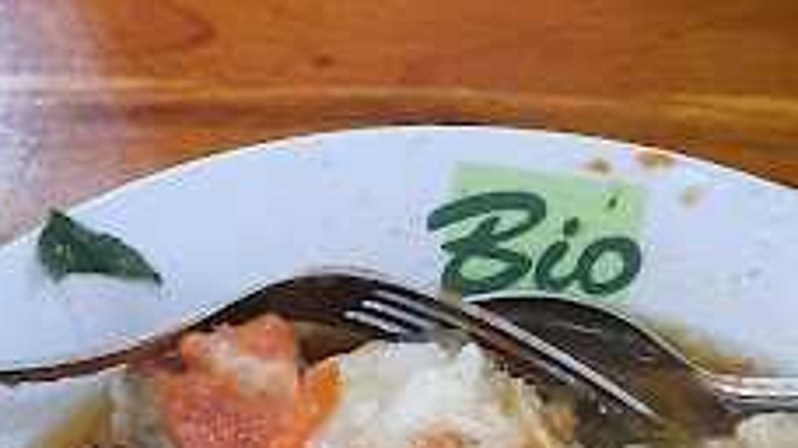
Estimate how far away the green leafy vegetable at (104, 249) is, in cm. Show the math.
Edges: (39, 228), (157, 285)
Physical span ~ 2.2 cm
Span in the image = sqrt((157 - 39)**2 + (285 - 228)**2) = 131 px
Focal length ~ 1930 px
Distance from the camera = focal length * physical span / span in the image = 1930 * 2.2 / 131 = 32.4 cm
